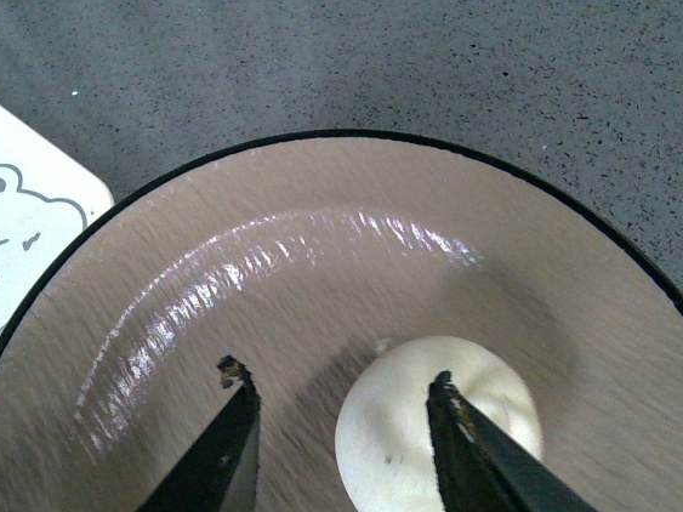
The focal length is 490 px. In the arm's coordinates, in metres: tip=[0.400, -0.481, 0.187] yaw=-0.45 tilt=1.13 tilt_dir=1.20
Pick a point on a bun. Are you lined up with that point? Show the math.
Bun: pixel (393, 464)
Where the gripper would land, going straight down: (347, 455)
Offset right in the picture ≈ 0.012 m
Offset up in the picture ≈ -0.004 m
Picture right, in the arm's axes = (cos(yaw), sin(yaw)) = (cos(-0.45), sin(-0.45)) = (0.900, -0.435)
Picture up, in the arm's axes = (-sin(yaw), cos(yaw)) = (0.435, 0.900)
Move = offset right × picture right + offset up × picture up = 0.012 × (0.900, -0.435) + (-0.004) × (0.435, 0.900) = (0.009, -0.009) m
Target = tip + move = (0.400, -0.481) + (0.009, -0.009) = (0.409, -0.490) m
Distance to move = √(0.009² + (-0.009)²) = 0.013 m
Lined up (within 0.02 m)? 0.013 < 0.02, so yes
